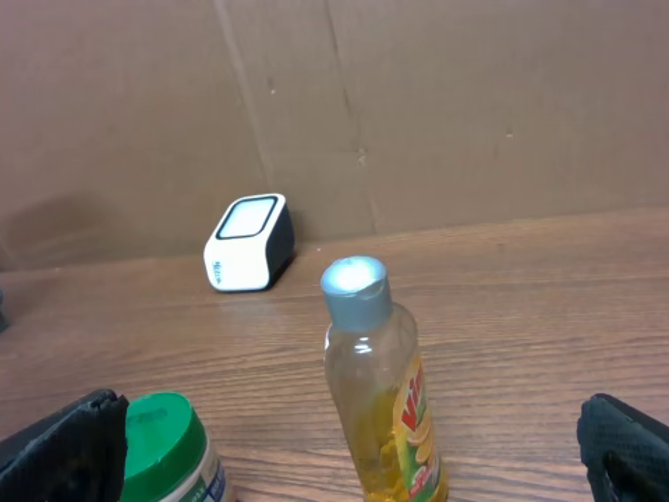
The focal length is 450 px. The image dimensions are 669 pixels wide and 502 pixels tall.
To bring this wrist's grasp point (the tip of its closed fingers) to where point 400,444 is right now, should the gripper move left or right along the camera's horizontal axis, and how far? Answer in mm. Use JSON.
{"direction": "right", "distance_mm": 27}

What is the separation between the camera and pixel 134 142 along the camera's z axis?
0.71 m

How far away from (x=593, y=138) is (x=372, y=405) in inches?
18.56

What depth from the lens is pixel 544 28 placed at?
1.596 feet

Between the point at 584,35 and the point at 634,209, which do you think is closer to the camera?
the point at 584,35

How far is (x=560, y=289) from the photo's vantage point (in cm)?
42.8

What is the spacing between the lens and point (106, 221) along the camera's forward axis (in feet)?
2.62

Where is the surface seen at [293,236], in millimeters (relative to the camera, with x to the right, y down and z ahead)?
(-57, -21, 646)

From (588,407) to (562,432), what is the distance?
0.784 ft

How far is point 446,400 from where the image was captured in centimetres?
34.0

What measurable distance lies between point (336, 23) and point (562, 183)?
34.5cm

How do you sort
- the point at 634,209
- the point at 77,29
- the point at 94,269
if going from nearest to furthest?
1. the point at 634,209
2. the point at 77,29
3. the point at 94,269

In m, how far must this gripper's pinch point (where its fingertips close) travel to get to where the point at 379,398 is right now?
0.12

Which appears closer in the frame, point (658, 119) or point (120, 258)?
point (658, 119)

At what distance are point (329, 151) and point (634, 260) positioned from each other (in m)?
0.39

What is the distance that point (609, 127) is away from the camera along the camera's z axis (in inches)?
20.10

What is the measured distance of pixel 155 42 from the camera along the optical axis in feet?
2.06

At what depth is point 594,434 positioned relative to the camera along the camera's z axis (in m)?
0.09

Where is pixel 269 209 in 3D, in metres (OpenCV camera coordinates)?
(-0.085, -0.055, 0.607)

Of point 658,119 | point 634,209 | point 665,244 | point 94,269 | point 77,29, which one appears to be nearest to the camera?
point 665,244

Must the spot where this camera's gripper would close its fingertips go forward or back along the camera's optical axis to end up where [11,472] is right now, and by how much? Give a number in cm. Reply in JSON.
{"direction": "back", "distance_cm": 2.7}

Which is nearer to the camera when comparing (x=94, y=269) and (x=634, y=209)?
(x=634, y=209)

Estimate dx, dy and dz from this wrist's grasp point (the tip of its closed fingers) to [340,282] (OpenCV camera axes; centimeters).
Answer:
(-0.3, -2.0, 11.1)

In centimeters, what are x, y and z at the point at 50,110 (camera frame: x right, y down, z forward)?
(-44.1, -21.9, 72.9)

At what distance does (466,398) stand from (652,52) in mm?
431

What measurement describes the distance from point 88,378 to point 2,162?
1.719 ft

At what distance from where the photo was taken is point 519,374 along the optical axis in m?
0.34
